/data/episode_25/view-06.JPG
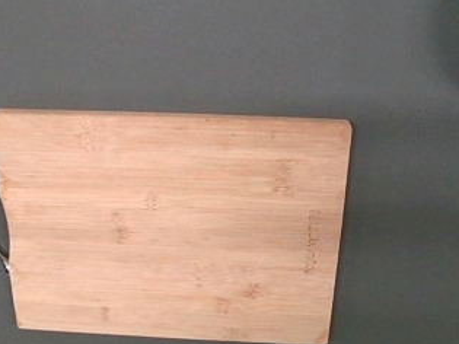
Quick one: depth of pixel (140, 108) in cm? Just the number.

51.8

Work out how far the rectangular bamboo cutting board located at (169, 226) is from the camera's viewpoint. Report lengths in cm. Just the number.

54.6

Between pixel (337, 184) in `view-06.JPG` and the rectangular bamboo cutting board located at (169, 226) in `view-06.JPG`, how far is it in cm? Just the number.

16.4

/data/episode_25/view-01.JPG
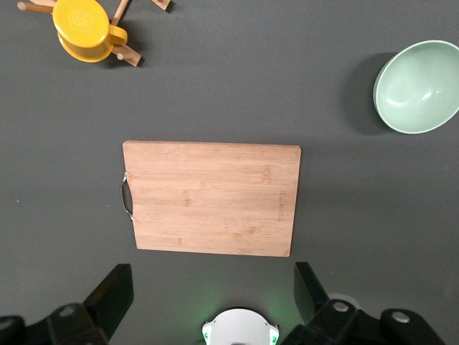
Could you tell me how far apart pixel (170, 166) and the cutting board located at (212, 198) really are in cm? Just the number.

9.9

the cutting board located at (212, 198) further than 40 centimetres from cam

Yes

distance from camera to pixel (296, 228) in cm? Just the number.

57.1

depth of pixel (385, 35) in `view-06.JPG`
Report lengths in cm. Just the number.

49.0

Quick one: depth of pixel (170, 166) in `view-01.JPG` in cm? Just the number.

53.1

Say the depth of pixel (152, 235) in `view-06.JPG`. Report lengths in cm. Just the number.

54.9

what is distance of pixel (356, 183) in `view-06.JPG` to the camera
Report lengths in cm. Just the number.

53.5

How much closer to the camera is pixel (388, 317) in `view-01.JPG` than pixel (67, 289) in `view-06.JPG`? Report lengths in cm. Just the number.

47.7

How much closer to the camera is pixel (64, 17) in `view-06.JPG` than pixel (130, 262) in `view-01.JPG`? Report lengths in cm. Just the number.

14.1

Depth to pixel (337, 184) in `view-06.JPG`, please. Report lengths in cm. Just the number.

52.4

